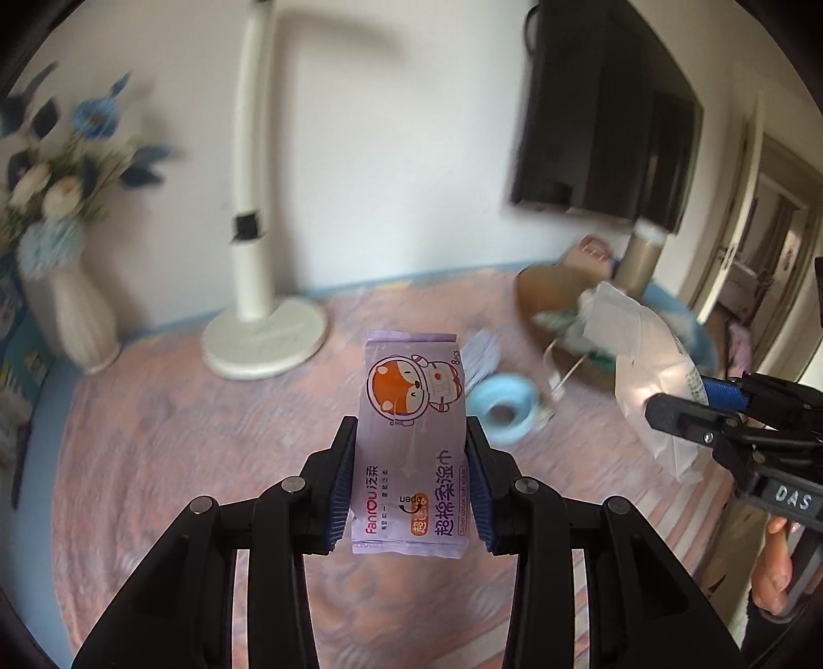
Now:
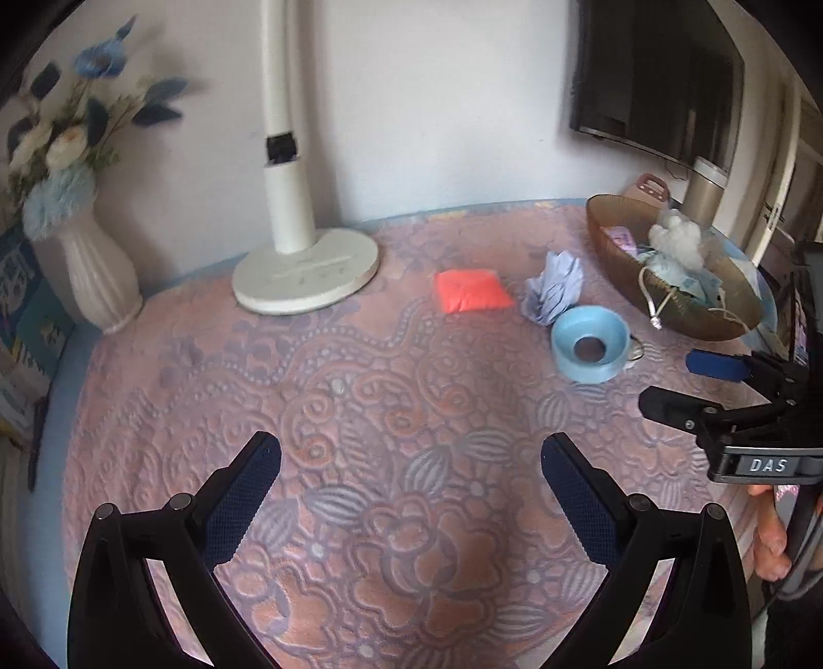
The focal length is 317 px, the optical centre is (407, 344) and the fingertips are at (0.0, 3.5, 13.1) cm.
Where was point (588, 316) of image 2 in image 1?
[502, 385]
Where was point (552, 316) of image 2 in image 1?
[469, 386]
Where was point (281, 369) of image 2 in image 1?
[243, 422]
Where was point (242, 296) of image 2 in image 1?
[211, 356]
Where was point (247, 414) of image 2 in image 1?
[217, 457]
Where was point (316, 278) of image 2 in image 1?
[273, 346]
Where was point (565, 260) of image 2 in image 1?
[483, 336]
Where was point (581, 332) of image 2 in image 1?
[493, 400]
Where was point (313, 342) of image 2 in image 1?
[269, 402]
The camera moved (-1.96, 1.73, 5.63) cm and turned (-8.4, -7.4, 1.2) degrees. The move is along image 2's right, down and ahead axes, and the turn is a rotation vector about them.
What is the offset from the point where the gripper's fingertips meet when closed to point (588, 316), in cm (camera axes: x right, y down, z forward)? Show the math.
In image 1: (502, 385)
Lens distortion: too large to triangulate
Depth ≈ 23.7 cm
Right of the camera ≈ 15.4 cm
Down from the camera ≈ -2.4 cm
From the fingertips = (right, down, depth) - fingertips = (15.4, -2.4, 23.7) - (0.0, 3.5, 13.1) = (15.4, -5.9, 10.6) cm
Between the fingers? no
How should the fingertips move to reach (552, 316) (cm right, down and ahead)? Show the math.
In image 1: (469, 386)
Lens distortion: too large to triangulate
Depth ≈ 25.0 cm
Right of the camera ≈ 12.4 cm
Down from the camera ≈ -2.4 cm
From the fingertips = (right, down, depth) - fingertips = (12.4, -2.4, 25.0) - (0.0, 3.5, 13.1) = (12.4, -5.9, 11.9) cm
Between the fingers? no
